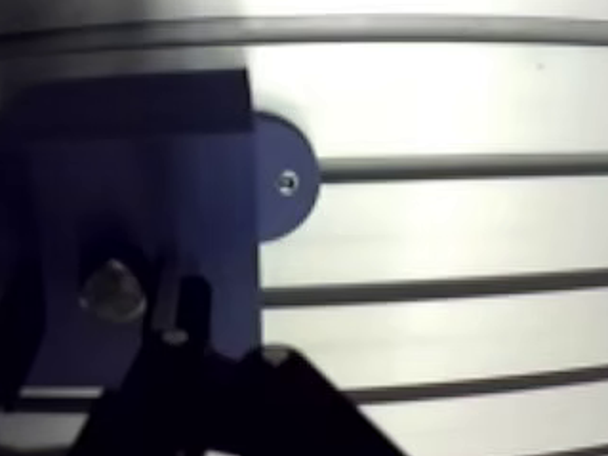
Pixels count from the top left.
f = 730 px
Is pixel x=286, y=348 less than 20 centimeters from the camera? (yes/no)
Yes
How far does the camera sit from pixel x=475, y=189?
I'd say 0.264 meters.
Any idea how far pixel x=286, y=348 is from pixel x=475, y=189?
Just about 0.154 meters.
